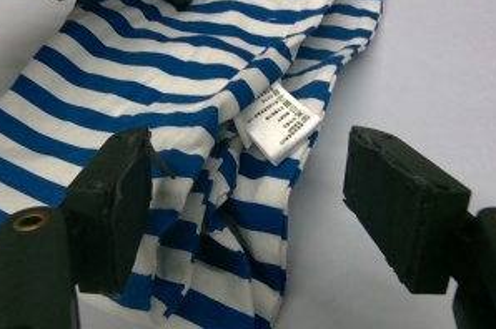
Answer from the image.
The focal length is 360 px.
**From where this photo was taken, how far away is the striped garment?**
162 mm

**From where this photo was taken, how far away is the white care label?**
127 mm

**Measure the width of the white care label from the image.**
21 mm

